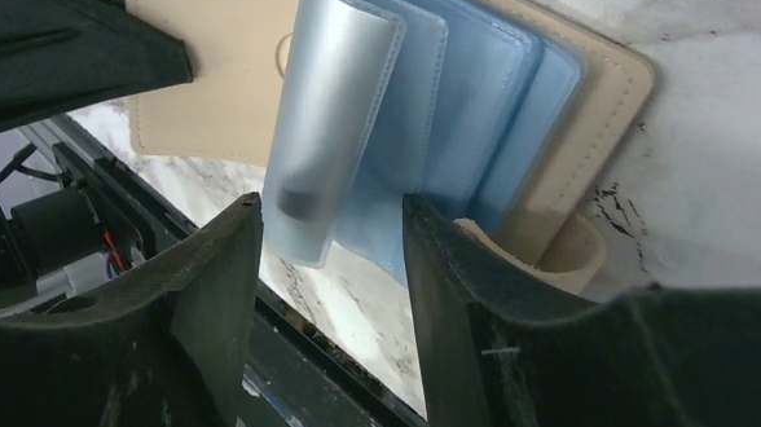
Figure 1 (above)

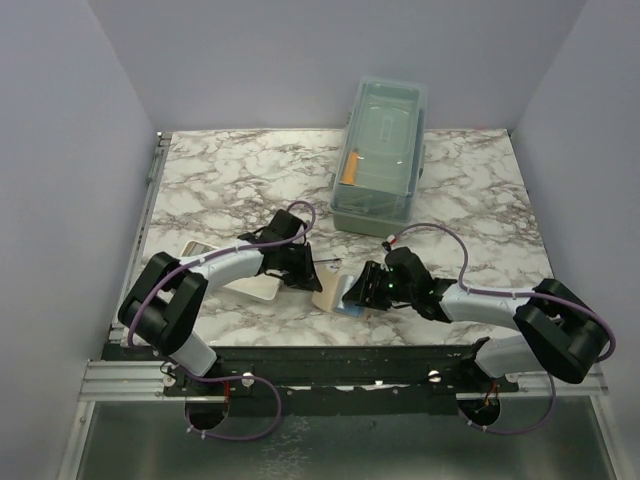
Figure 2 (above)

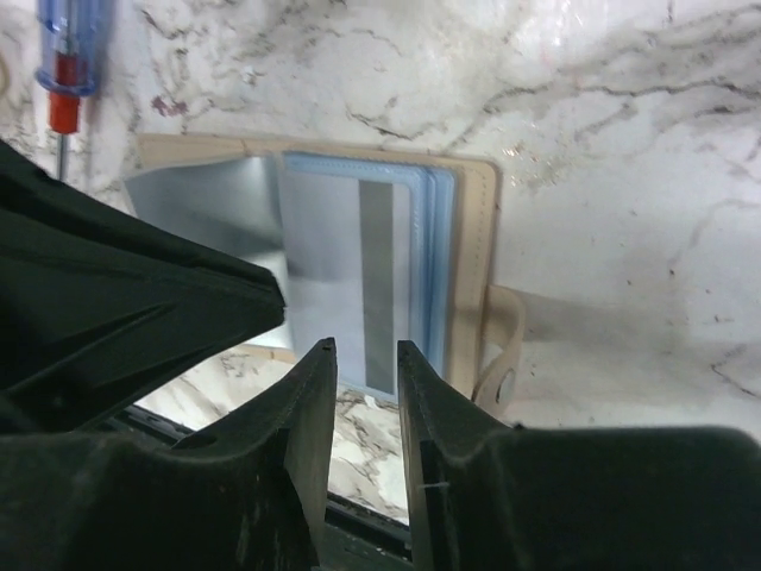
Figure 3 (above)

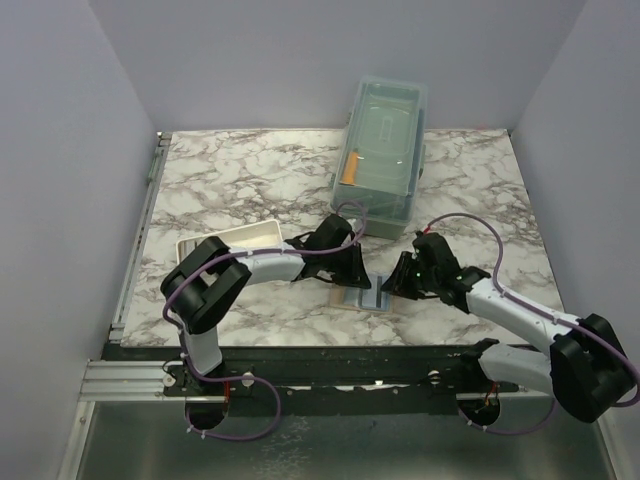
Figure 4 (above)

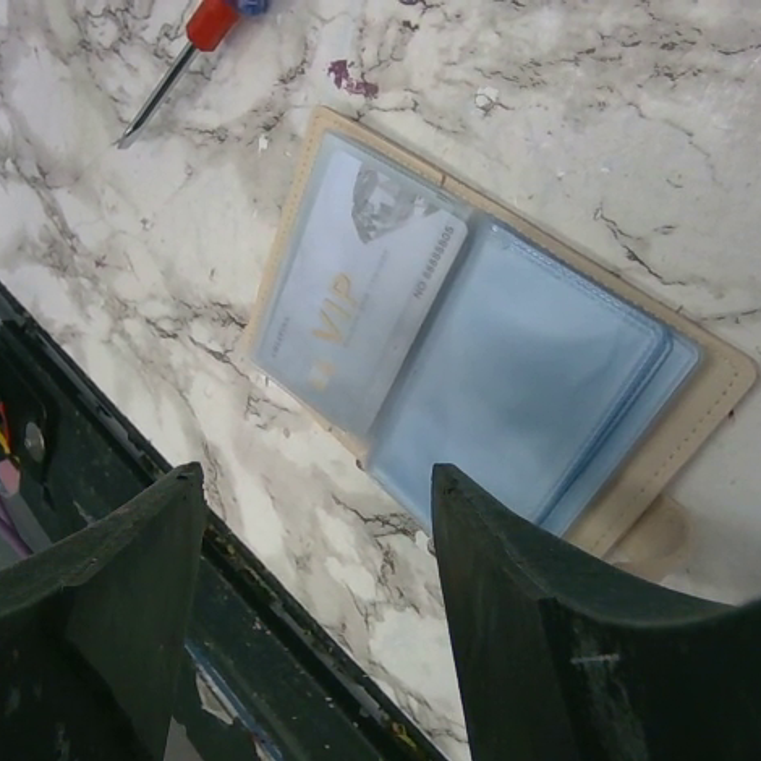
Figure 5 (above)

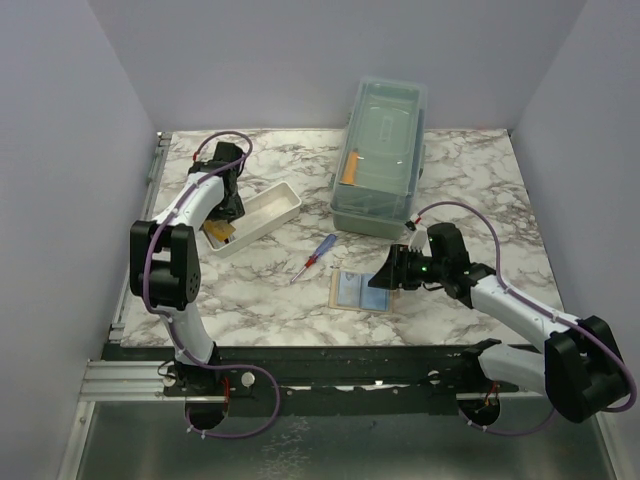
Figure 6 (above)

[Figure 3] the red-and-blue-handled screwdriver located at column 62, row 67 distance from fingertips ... 19.9 centimeters
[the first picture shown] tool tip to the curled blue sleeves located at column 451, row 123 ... 4.5 centimeters
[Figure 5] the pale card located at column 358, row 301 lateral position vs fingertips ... right 1.2 centimeters
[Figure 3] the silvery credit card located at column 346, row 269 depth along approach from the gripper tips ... 3.9 centimeters
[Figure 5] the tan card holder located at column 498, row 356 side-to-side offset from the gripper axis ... right 5.1 centimeters
